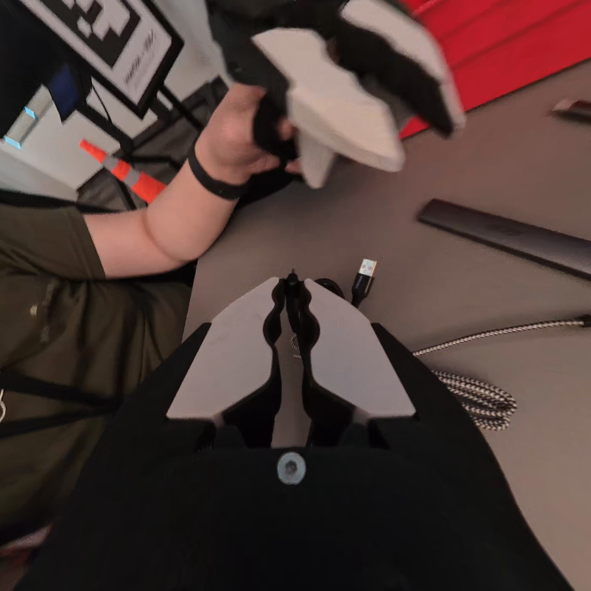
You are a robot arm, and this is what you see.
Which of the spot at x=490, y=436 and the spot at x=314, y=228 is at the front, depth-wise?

the spot at x=490, y=436

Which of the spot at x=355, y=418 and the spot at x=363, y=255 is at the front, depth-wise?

the spot at x=355, y=418

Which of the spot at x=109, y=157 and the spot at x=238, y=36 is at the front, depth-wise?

the spot at x=238, y=36

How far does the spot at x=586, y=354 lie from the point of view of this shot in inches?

5.8in

